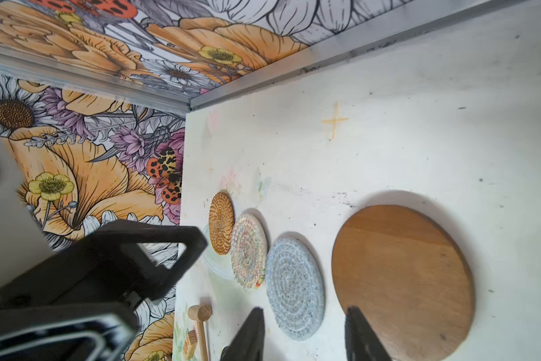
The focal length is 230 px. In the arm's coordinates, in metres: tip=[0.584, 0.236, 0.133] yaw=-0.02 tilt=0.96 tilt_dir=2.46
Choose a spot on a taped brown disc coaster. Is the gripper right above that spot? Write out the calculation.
Taped brown disc coaster: at (221, 211)
Going straight down, the gripper lands at: (409, 269)
Gap right in the picture ≈ -0.336 m
Gap up in the picture ≈ 0.034 m
Picture right, in the arm's axes = (cos(yaw), sin(yaw)) = (cos(-0.02), sin(-0.02)) = (1.000, -0.020)
Picture up, in the arm's axes = (-sin(yaw), cos(yaw)) = (0.020, 1.000)
Move = gap right × picture right + gap up × picture up = -0.336 × (1.000, -0.020) + 0.034 × (0.020, 1.000) = (-0.335, 0.041) m
Goal = tip + move = (0.584, 0.236) + (-0.335, 0.041) = (0.249, 0.277) m
Distance to move = √((-0.335)² + 0.041²) = 0.337 m
Lined up (within 0.02 m)? 0.337 ≥ 0.02, so no
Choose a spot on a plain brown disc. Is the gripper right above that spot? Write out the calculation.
Plain brown disc: at (401, 271)
Going straight down, the gripper lands at: (409, 269)
Gap right in the picture ≈ -0.006 m
Gap up in the picture ≈ -0.002 m
Picture right, in the arm's axes = (cos(yaw), sin(yaw)) = (cos(-0.02), sin(-0.02)) = (1.000, -0.020)
Picture up, in the arm's axes = (-sin(yaw), cos(yaw)) = (0.020, 1.000)
Move = gap right × picture right + gap up × picture up = -0.006 × (1.000, -0.020) + (-0.002) × (0.020, 1.000) = (-0.006, -0.002) m
Goal = tip + move = (0.584, 0.236) + (-0.006, -0.002) = (0.578, 0.234) m
Distance to move = √((-0.006)² + (-0.002)²) = 0.006 m
Lined up (within 0.02 m)? 0.006 < 0.02, so yes
